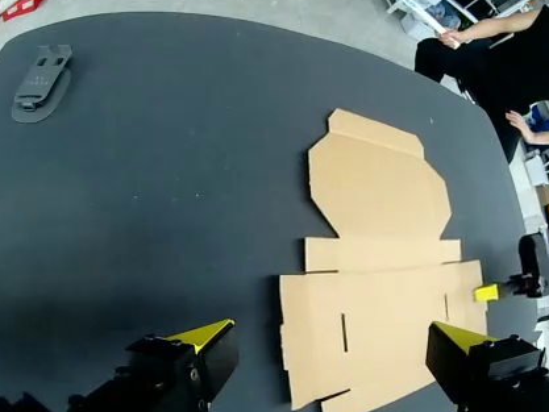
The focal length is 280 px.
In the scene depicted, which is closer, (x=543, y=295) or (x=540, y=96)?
(x=543, y=295)

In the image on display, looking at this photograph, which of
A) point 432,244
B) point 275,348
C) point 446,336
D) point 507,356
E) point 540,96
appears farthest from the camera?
point 540,96

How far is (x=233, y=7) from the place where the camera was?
4.677 feet

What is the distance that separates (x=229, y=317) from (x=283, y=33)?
0.407 meters

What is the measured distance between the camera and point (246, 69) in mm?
337

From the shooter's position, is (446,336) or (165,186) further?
(165,186)

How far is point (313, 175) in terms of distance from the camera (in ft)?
1.047

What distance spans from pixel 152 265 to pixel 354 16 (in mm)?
2463

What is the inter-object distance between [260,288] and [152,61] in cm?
29.8

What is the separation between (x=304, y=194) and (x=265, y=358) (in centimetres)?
18.0

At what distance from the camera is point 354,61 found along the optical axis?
1.404 feet

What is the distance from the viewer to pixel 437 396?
28.6 centimetres

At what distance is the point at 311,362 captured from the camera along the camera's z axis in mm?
249

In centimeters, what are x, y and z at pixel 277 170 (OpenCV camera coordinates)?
(0.2, -3.9, 30.7)

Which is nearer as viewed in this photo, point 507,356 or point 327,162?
point 507,356

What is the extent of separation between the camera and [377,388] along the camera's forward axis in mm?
262

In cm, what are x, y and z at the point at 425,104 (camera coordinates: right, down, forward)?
(29.4, -21.4, 47.7)

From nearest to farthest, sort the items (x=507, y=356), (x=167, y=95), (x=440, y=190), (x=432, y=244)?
(x=507, y=356) < (x=167, y=95) < (x=432, y=244) < (x=440, y=190)

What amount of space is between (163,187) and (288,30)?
322 mm

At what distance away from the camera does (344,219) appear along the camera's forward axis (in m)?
0.317

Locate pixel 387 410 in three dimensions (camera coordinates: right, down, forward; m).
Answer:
(0.128, 0.256, 0.257)

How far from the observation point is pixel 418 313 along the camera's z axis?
1.035 feet

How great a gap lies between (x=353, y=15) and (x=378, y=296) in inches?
95.01
